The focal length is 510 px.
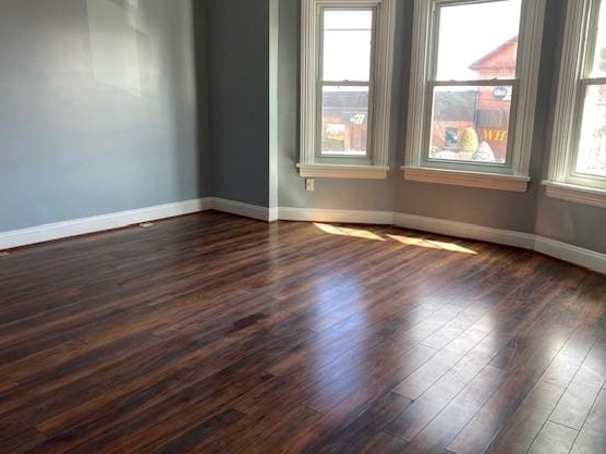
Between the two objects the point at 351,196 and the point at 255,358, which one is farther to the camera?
the point at 351,196

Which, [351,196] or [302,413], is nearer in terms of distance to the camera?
[302,413]

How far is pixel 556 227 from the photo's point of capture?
13.7 feet

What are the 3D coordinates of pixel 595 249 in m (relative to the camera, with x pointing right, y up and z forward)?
(2.24, -0.18, 3.88)

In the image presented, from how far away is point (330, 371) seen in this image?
7.78 feet

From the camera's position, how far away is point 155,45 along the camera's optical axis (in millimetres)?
5045

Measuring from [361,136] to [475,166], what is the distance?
45.6 inches

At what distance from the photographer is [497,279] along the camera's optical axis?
366 cm

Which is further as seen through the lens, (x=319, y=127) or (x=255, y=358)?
(x=319, y=127)

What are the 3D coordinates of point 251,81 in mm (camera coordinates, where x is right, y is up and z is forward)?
(-522, 1475, 5189)

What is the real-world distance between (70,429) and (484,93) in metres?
4.08

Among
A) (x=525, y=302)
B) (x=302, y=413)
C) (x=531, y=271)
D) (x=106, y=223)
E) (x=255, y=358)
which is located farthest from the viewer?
(x=106, y=223)

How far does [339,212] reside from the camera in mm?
5312

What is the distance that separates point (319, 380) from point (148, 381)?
76 centimetres

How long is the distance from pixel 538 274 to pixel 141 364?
2.87 metres

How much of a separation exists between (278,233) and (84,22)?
97.9 inches

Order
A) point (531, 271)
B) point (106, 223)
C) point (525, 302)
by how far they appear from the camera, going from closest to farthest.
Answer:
point (525, 302), point (531, 271), point (106, 223)

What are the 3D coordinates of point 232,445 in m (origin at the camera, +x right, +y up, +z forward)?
(-0.25, -0.79, 1.86)

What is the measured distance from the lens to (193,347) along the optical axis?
260 centimetres

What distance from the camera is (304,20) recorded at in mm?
4924

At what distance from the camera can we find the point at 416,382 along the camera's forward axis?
228 centimetres

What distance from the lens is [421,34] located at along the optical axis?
4.67 m

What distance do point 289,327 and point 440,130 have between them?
9.23 ft
